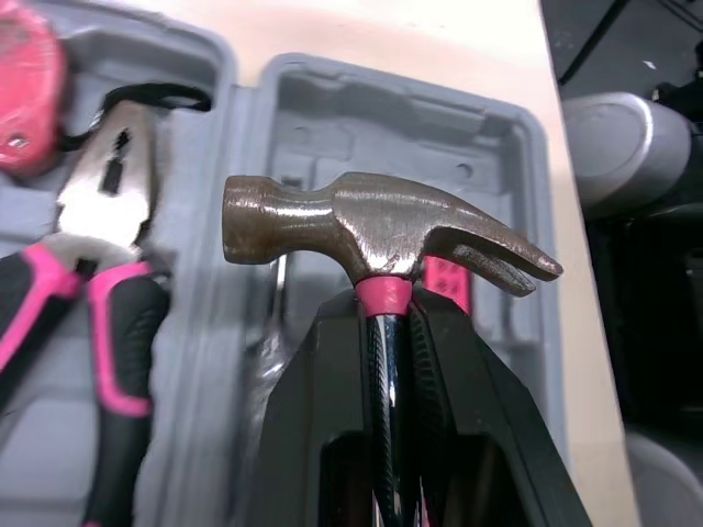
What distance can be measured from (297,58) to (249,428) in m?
0.136

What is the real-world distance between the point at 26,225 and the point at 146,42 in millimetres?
80

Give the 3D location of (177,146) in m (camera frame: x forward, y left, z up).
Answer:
(0.158, 0.063, 0.044)

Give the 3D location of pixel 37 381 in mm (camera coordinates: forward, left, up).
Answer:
(131, 95, -36)

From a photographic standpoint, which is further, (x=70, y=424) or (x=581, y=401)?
(x=581, y=401)

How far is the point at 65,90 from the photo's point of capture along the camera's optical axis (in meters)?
0.154

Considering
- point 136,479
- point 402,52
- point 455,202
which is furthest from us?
point 402,52

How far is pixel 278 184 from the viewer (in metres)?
0.098

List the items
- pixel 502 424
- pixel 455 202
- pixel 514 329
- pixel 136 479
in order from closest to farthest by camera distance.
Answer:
1. pixel 502 424
2. pixel 455 202
3. pixel 136 479
4. pixel 514 329

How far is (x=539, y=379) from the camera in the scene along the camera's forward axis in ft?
0.505

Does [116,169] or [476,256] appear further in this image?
[116,169]

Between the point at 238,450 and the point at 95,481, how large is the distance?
0.132 feet

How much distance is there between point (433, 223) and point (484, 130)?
0.109 m

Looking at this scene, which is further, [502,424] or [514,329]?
[514,329]

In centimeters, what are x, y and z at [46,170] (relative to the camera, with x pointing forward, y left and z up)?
(14.6, 10.3, 3.3)

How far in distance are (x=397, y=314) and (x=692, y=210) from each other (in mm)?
274

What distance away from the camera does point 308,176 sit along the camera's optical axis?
16.4cm

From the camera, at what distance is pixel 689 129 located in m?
0.293

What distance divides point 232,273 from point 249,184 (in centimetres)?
5.9

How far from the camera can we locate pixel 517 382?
0.220 ft

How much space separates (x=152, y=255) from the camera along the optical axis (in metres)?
0.146

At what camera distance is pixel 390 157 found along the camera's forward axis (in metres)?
0.175

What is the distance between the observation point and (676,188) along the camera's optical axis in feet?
0.956
